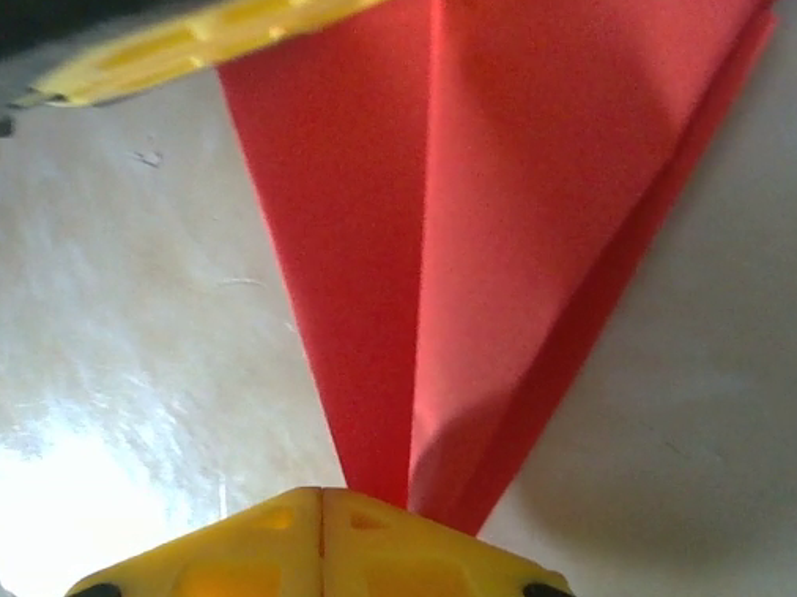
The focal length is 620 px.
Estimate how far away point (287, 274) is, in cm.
10.8
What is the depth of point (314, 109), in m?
0.098
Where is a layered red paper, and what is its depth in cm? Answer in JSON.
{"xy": [471, 153], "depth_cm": 8.4}
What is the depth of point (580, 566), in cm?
8.8
